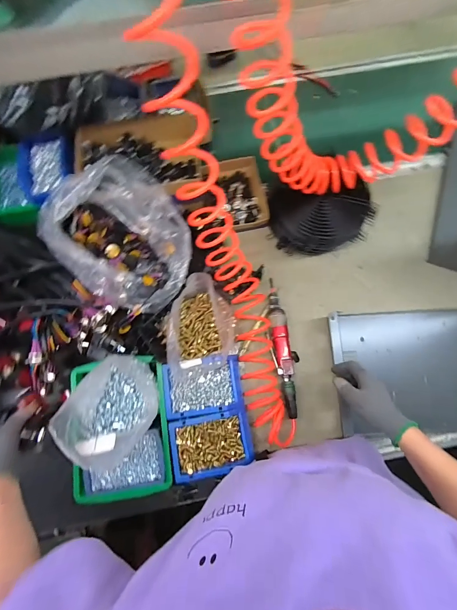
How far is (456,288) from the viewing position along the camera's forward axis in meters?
0.701

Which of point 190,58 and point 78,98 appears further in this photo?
point 78,98

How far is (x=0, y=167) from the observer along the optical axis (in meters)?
0.732

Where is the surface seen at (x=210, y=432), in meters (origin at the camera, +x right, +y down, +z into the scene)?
(-0.034, 0.245, 0.575)

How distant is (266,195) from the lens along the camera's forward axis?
28.16 inches

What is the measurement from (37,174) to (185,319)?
0.466 m

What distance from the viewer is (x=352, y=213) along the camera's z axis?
2.061 feet

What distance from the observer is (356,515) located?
26.9 centimetres

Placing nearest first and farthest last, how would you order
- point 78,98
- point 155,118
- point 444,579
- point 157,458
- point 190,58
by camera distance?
point 444,579
point 190,58
point 157,458
point 78,98
point 155,118

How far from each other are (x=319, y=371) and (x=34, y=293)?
62.4 centimetres

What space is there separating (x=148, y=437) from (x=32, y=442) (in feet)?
0.720

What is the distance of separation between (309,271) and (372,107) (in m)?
0.464

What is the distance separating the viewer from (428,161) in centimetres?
77.5

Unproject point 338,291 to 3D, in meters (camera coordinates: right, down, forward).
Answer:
(0.261, -0.033, 0.707)

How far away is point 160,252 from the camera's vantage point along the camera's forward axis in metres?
0.629

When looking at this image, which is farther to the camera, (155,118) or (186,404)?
(155,118)

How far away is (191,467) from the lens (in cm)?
55.3

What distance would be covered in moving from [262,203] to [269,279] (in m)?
0.190

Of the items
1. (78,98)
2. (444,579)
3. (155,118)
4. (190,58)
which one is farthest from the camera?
(155,118)

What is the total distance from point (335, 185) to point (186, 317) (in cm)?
40.7

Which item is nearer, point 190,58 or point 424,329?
point 190,58

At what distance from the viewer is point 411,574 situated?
0.210 metres

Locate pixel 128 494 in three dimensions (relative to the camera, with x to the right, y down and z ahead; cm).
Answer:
(-18.4, 34.7, 54.9)
